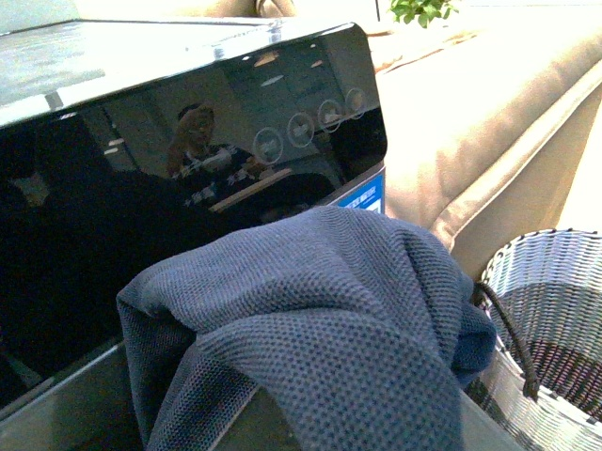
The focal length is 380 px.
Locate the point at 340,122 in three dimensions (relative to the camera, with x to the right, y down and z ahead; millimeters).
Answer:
(25, -70, 243)

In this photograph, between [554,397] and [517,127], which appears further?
[517,127]

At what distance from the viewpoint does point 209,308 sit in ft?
0.232

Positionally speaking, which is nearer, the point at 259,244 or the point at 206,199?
the point at 259,244

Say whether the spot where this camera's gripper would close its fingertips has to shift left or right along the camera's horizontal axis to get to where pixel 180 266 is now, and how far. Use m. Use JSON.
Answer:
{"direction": "left", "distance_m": 0.039}

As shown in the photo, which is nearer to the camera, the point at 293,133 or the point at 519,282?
the point at 293,133

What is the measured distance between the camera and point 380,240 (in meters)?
0.079

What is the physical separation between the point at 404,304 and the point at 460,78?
557 mm

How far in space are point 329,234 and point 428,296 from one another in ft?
0.082

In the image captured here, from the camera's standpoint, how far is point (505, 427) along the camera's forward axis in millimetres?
525

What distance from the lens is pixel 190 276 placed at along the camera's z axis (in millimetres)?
82

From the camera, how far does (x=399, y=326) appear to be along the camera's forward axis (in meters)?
0.065

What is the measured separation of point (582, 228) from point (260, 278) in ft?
2.650

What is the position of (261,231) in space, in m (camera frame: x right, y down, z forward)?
(-0.009, 0.000, 0.087)

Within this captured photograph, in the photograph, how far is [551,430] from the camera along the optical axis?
0.443m

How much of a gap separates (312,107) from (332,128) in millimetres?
23

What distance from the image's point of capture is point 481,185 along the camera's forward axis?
0.462 meters

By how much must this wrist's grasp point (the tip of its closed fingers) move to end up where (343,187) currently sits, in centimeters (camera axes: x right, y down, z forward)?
(2.0, -4.9, 16.3)

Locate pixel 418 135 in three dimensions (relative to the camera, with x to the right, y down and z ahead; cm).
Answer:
(13.5, -11.0, 43.1)

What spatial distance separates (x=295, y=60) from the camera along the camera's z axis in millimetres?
206

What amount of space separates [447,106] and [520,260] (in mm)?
386

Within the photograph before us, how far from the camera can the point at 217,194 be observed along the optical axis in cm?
18.9

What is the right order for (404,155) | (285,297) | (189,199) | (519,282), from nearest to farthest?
(285,297), (189,199), (404,155), (519,282)

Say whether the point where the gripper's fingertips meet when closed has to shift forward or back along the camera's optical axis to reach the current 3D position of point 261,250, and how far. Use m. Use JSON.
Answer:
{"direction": "back", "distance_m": 0.023}

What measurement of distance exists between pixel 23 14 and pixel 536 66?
75.0cm

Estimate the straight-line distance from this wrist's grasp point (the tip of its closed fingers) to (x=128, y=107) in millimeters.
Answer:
107

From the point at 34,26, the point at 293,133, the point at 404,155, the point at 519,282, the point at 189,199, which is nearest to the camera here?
the point at 189,199
